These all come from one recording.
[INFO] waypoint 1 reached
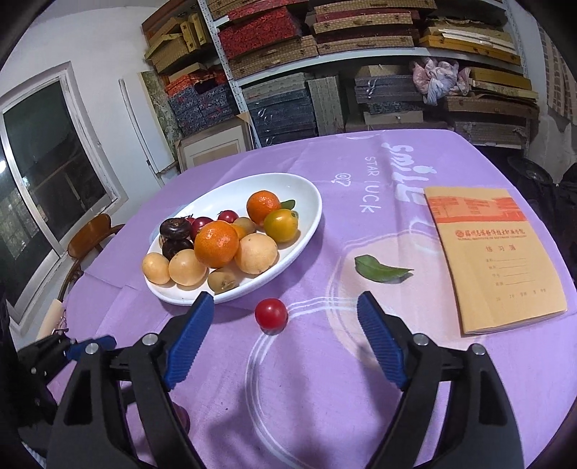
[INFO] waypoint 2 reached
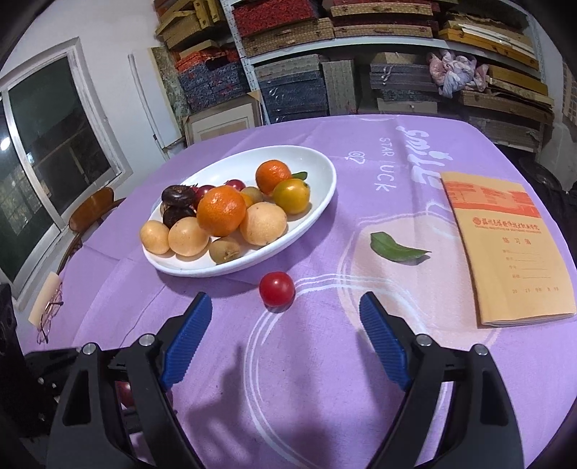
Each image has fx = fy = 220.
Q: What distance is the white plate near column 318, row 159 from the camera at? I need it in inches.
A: 10.8 inches.
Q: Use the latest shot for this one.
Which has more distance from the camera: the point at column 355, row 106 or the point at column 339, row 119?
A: The point at column 355, row 106.
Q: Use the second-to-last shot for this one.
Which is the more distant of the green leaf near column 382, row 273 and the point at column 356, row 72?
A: The point at column 356, row 72.
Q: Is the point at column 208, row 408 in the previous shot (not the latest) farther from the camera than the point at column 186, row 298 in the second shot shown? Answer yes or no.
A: No.
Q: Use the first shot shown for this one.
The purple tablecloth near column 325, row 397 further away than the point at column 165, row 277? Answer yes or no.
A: No.
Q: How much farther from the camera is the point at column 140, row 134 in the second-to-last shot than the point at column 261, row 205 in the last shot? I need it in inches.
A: 38.8 inches.
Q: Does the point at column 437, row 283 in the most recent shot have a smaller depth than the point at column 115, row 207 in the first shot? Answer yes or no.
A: Yes.
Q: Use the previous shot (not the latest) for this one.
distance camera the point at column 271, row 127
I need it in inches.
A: 50.7 inches.
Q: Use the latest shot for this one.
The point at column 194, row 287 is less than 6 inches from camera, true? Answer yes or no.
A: No.
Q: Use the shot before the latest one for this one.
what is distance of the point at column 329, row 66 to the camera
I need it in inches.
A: 40.6 inches.
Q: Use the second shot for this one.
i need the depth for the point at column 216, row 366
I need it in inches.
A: 5.7 inches.
